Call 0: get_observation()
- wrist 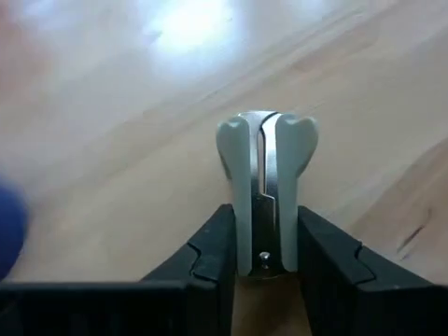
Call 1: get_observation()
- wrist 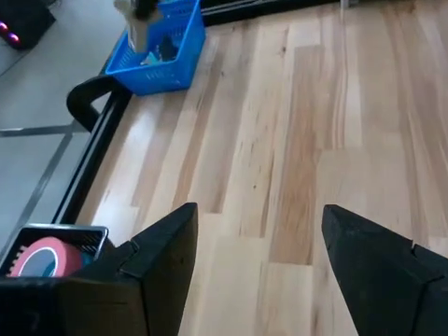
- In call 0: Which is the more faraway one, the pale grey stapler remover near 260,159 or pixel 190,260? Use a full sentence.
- Of the pair the pale grey stapler remover near 260,159 and pixel 190,260, the one farther out is the pale grey stapler remover near 260,159.
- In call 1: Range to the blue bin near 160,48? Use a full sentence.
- The z-distance from the camera to the blue bin near 160,48 is 0.441 m.
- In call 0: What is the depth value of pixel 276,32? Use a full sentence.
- The z-distance from the camera to pixel 276,32 is 0.157 m.
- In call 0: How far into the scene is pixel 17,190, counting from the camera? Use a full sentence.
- From where the picture was taken, pixel 17,190 is about 0.122 m away.
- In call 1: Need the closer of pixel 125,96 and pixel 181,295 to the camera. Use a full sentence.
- When pixel 125,96 and pixel 181,295 are compared by distance to the camera, the closer is pixel 181,295.
